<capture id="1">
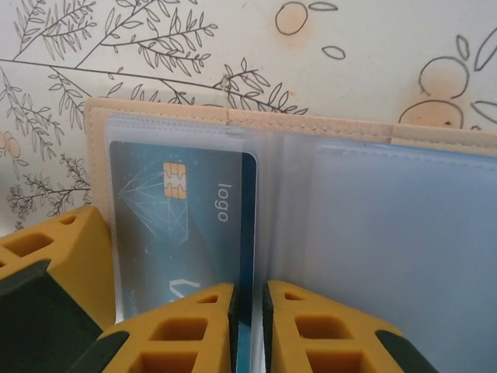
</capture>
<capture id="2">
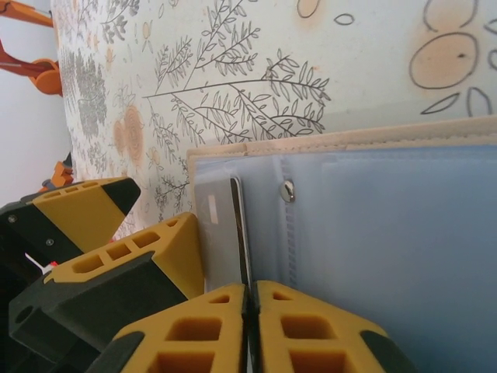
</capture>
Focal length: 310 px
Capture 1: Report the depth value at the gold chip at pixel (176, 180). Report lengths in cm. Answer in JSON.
{"answer_cm": 9.5}
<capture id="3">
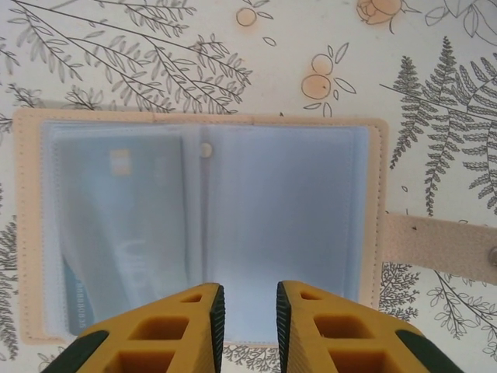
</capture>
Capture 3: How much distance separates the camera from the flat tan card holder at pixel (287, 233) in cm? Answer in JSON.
{"answer_cm": 13.8}
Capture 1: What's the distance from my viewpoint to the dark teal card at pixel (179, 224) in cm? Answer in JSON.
{"answer_cm": 9.9}
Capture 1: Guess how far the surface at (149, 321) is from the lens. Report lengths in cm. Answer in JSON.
{"answer_cm": 6.8}
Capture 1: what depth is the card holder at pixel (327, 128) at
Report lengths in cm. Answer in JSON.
{"answer_cm": 8.0}
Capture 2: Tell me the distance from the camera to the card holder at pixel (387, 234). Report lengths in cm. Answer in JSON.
{"answer_cm": 7.1}
